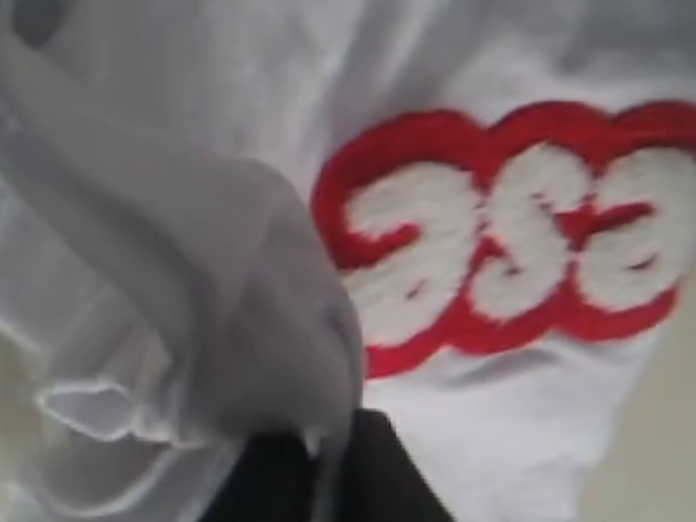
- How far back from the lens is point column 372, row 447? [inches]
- Estimated at 4.1 inches.
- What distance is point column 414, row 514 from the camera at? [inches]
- It's about 3.5 inches away.
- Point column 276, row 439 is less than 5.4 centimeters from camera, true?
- nope
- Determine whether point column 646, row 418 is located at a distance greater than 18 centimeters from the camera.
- yep
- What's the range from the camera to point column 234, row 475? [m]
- I'd say 0.096 meters.
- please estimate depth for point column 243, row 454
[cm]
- It's about 10.2 centimeters away.
